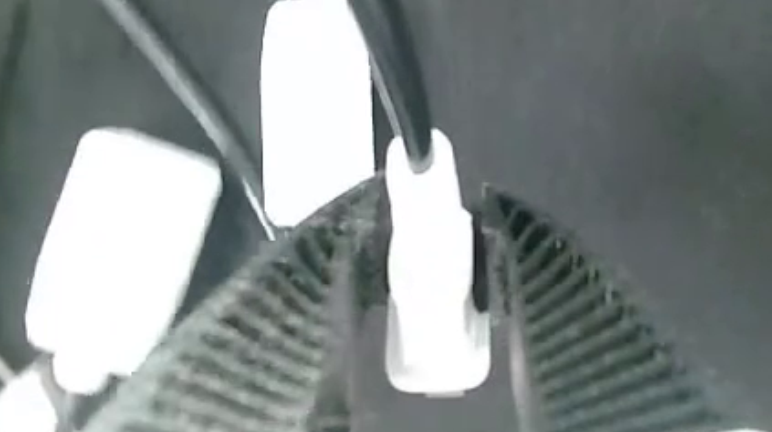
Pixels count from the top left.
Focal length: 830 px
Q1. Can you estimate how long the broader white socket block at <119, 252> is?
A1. approximately 6cm

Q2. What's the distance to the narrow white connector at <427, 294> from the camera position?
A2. approximately 12cm

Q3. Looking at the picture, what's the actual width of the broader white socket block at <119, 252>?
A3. approximately 3cm

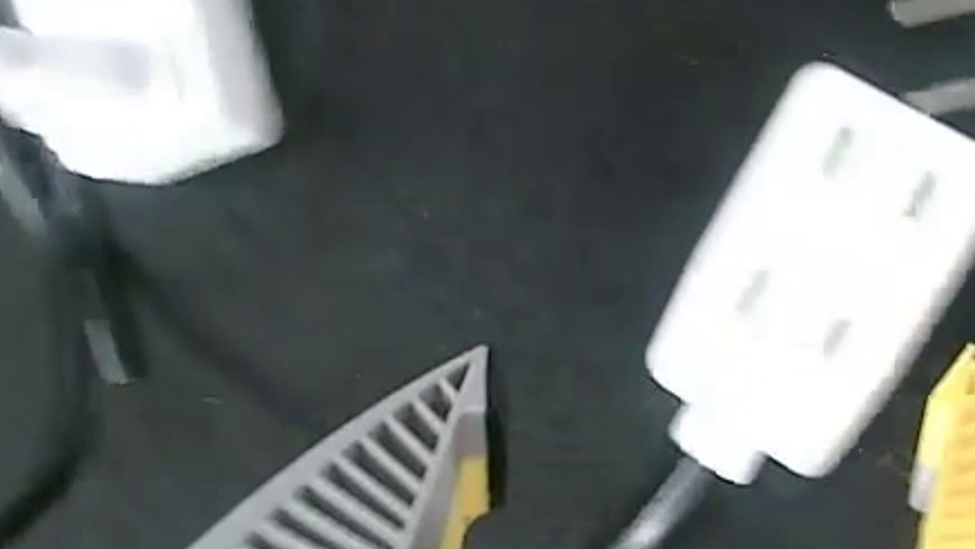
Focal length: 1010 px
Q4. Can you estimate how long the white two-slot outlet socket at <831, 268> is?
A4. approximately 5cm

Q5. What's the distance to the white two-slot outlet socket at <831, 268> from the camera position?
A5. approximately 14cm

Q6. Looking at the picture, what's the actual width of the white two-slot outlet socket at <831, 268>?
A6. approximately 3cm

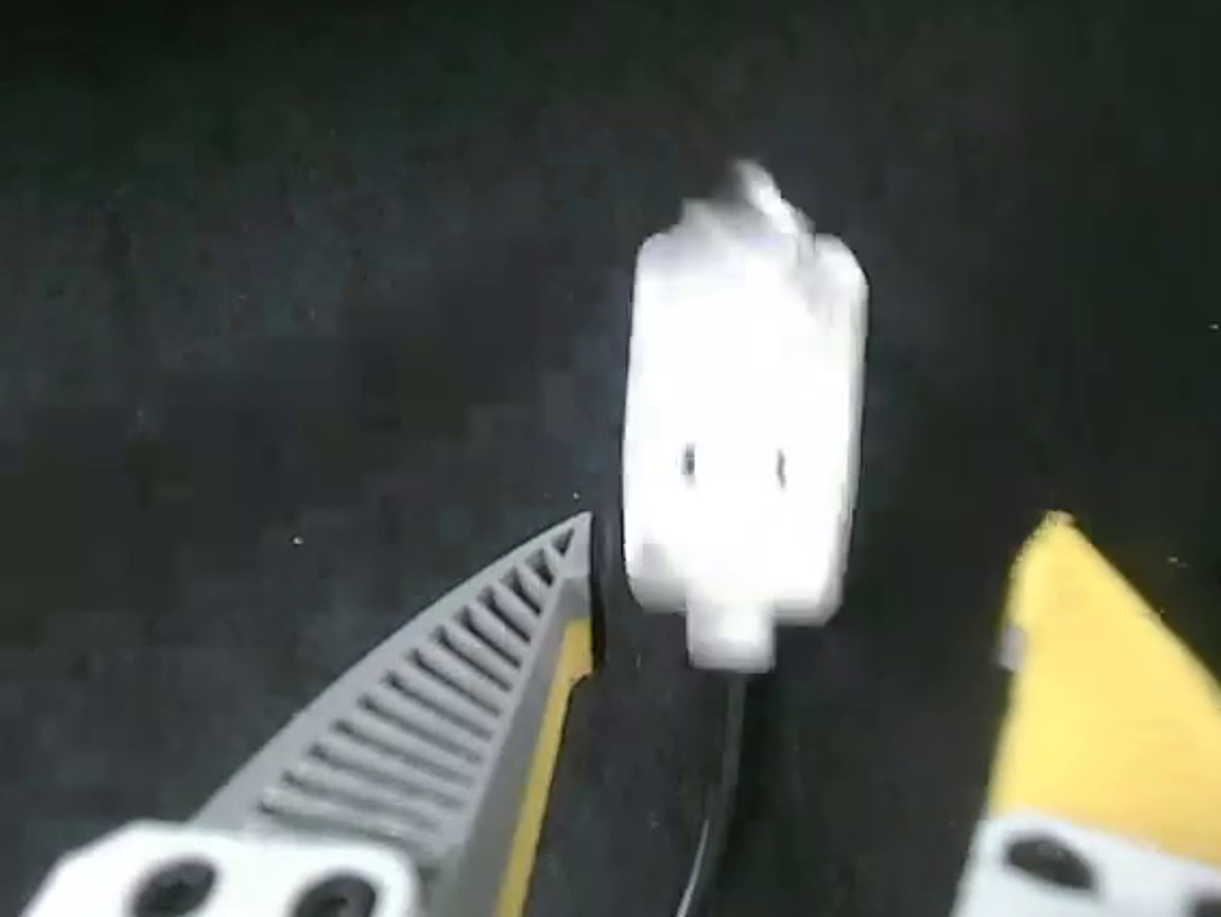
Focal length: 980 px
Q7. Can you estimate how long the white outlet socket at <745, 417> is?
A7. approximately 7cm

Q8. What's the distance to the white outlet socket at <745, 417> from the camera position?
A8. approximately 12cm

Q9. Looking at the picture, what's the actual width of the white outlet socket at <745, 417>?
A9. approximately 3cm

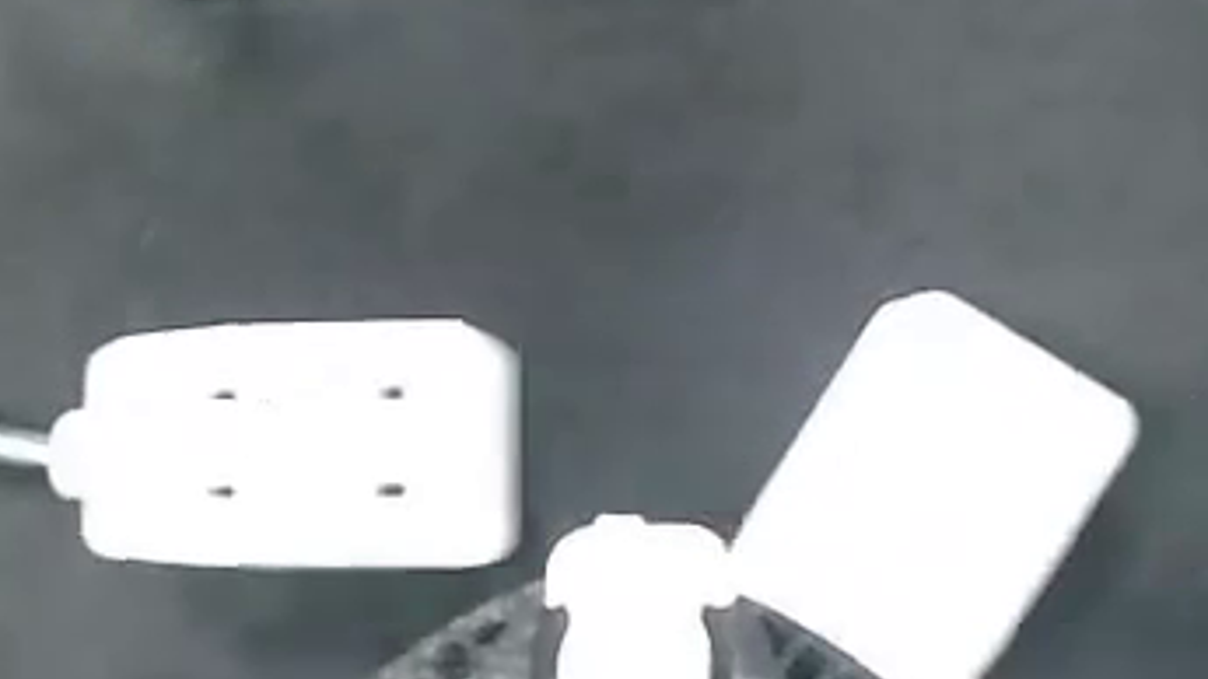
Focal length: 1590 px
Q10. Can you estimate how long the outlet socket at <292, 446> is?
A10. approximately 6cm

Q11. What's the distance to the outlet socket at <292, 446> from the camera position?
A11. approximately 19cm

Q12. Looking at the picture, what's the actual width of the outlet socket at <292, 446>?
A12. approximately 3cm

